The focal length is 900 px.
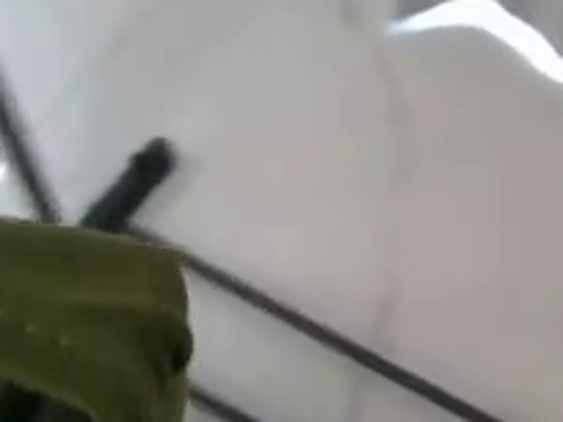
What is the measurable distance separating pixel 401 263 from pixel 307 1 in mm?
453

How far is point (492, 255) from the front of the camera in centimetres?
116.0

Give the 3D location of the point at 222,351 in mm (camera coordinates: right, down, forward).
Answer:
(-67, 169, 1087)

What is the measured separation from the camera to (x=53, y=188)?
1211mm

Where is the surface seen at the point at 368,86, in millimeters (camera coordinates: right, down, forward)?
(130, -176, 1302)

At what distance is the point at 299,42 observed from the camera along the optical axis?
134.2 cm

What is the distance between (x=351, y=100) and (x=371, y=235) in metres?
0.219

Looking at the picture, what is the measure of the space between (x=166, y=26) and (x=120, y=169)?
0.247m

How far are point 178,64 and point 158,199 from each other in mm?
222

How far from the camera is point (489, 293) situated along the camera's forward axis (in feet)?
3.708

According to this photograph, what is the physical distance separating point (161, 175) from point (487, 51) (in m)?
0.512

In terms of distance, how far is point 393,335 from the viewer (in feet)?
3.611

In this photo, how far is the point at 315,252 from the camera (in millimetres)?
1162

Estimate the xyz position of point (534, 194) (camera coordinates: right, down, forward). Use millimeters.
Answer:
(350, -25, 1208)

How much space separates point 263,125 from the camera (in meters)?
1.266

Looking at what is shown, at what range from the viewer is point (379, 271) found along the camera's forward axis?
1.147 meters

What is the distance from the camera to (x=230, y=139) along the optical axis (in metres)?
1.252
